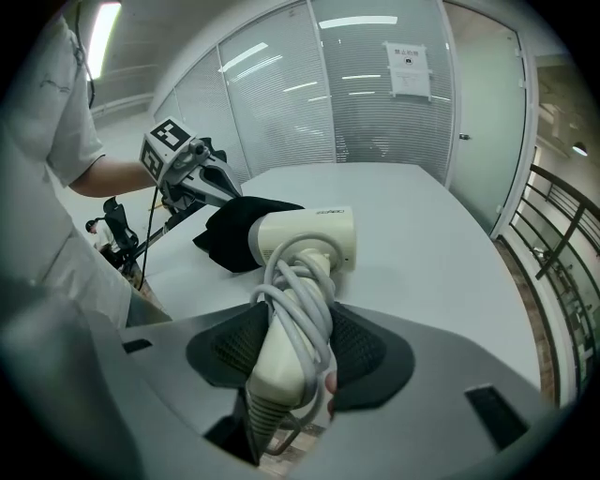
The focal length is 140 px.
**Is the spot at [381, 191] nearer the camera than the spot at [292, 173], or is it the reverse?
Options: the spot at [292, 173] | the spot at [381, 191]**
the spot at [381, 191]

**Find which of the spot at [282, 187] and the spot at [391, 216] lies farther from the camera.
Options: the spot at [282, 187] | the spot at [391, 216]**
the spot at [282, 187]

**Identify whichever of the spot at [388, 161] and the spot at [210, 171] lies farther from the camera.
Options: the spot at [210, 171] | the spot at [388, 161]**
the spot at [388, 161]

**Estimate the distance from the camera to the spot at [213, 151].
Options: 1.662 metres | 0.608 metres | 0.368 metres | 1.005 metres**
1.005 metres

